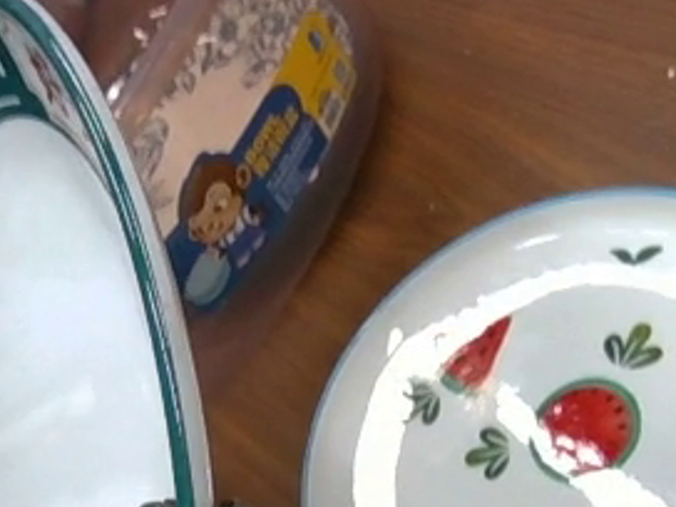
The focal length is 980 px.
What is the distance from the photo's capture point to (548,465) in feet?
1.179

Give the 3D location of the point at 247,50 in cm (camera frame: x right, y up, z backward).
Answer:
(-3.9, 8.3, -42.2)

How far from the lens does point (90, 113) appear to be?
0.151 m

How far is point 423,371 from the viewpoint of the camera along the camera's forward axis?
1.344 ft

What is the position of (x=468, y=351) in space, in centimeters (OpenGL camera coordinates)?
(5.2, -4.0, -40.5)

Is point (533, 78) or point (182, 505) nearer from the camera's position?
point (182, 505)

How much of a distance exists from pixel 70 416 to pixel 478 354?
222mm

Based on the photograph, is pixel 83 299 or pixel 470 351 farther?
pixel 470 351

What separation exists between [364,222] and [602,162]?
117 millimetres

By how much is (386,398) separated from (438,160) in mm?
140

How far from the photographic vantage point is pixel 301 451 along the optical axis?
1.455ft

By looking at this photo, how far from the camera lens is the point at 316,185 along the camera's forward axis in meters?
0.479

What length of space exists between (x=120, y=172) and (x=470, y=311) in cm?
28.6

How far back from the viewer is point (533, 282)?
406 millimetres

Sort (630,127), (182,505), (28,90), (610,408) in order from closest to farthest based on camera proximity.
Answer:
(182,505) → (28,90) → (610,408) → (630,127)

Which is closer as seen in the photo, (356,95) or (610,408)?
(610,408)

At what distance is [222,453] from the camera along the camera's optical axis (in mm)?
467

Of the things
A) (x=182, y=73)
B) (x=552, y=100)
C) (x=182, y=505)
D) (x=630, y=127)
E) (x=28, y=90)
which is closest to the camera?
(x=182, y=505)

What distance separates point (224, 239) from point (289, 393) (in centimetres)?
8.3

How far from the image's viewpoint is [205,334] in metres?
0.454

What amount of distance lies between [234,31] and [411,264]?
13.6cm

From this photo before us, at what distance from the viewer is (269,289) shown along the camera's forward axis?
475 mm

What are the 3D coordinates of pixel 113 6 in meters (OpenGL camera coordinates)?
(-0.162, 0.176, -0.719)
